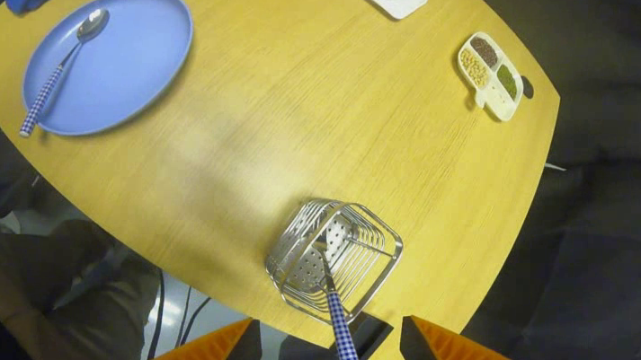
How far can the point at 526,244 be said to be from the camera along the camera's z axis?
1.790 ft

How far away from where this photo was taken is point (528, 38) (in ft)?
1.483

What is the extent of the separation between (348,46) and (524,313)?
0.690 meters

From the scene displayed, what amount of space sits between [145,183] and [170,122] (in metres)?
0.074

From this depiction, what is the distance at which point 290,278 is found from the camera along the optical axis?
29.5cm

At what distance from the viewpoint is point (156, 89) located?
250 mm

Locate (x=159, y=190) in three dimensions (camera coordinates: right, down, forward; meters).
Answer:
(-0.161, 0.008, 0.265)

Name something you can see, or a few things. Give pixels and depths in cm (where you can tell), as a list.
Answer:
- small divided dish [493, 74]: 40.1 cm
- wooden table [293, 109]: 31.2 cm
- wire cutlery holder [335, 259]
- spoon [64, 67]
- blue plate [132, 67]: 24.6 cm

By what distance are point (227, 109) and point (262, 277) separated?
206mm

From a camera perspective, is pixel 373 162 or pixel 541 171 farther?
pixel 541 171

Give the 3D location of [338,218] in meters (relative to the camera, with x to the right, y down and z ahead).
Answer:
(0.020, 0.049, 0.322)

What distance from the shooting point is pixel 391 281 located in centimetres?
34.6

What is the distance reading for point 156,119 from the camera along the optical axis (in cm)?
26.5

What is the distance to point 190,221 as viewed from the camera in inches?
10.77

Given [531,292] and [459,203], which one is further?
[531,292]

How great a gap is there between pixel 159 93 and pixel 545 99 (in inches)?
26.75

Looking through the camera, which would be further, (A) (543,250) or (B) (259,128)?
(A) (543,250)

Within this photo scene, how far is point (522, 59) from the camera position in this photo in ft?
1.501
